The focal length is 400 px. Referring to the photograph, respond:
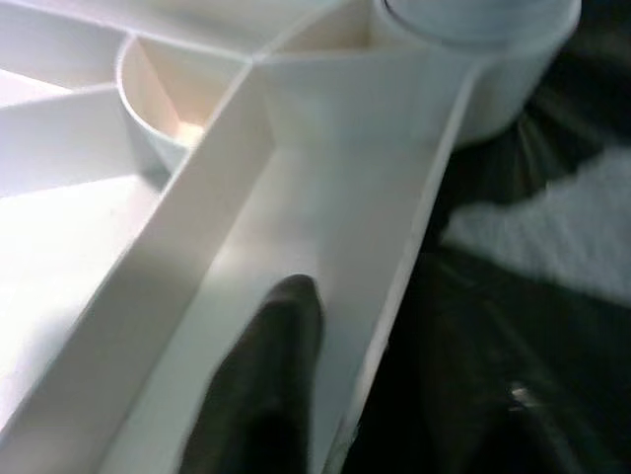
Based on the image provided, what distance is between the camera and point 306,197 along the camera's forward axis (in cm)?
13.8

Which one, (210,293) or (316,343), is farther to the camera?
(210,293)

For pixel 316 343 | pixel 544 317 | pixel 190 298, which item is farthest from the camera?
pixel 190 298

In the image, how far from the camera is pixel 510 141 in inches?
4.77

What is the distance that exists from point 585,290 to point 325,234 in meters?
0.071

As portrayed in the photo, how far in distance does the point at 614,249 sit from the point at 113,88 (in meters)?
0.152

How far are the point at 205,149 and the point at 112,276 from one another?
4.7cm

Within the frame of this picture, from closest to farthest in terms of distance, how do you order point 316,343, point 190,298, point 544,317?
point 316,343
point 544,317
point 190,298

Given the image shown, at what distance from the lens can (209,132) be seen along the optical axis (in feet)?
0.388

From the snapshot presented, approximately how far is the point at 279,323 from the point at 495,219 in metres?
0.072

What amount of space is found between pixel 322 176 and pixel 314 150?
0.038 ft

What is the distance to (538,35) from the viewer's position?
0.107m

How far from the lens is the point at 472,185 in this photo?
117 millimetres

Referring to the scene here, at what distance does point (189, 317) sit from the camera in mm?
120

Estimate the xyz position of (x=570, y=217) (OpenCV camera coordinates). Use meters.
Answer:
(0.067, -0.006, 0.105)

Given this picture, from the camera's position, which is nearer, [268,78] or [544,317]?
[544,317]

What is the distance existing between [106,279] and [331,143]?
3.34 inches

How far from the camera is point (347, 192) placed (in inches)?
5.17

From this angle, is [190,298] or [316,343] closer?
[316,343]

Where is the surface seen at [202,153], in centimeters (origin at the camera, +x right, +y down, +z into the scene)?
(-3.5, -2.5, 11.8)

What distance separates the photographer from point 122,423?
0.109 meters

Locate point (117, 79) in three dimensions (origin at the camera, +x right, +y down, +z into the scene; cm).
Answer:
(-6.4, -5.0, 12.4)

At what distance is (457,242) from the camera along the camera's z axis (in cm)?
10.8
